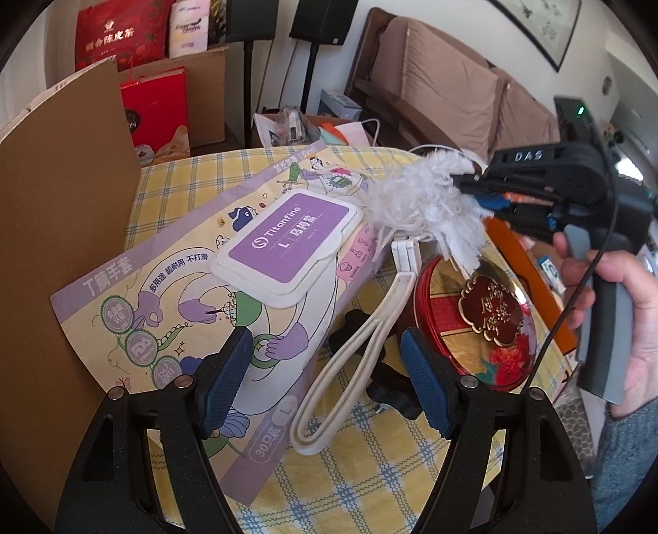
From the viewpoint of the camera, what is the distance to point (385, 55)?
0.686 m

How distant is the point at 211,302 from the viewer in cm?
13.3

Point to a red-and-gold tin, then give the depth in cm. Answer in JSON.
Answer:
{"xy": [473, 325], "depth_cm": 13.0}

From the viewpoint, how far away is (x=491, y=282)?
6.05 inches

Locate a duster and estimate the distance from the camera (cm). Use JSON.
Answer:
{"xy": [420, 201], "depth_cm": 16.3}

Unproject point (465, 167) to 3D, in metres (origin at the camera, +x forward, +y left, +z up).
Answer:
(0.177, -0.118, 0.081)

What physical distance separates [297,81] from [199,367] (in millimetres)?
1026

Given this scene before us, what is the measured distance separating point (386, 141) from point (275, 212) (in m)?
0.608

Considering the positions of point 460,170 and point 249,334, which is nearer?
point 249,334

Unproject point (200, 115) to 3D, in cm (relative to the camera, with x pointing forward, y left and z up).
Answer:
(49.2, 30.9, 37.0)

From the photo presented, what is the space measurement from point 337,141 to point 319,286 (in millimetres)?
588

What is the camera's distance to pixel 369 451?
12.0 cm

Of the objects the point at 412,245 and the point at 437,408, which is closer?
the point at 437,408

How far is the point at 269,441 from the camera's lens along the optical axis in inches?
3.79

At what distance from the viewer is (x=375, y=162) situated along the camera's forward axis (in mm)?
310

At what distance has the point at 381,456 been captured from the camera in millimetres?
119

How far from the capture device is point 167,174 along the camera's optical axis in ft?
0.739

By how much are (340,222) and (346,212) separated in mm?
13

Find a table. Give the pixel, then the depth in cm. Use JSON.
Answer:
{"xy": [370, 464], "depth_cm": 11.5}

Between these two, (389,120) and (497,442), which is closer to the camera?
(497,442)

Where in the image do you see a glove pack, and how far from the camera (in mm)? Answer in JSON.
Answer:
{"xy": [230, 284], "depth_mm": 142}
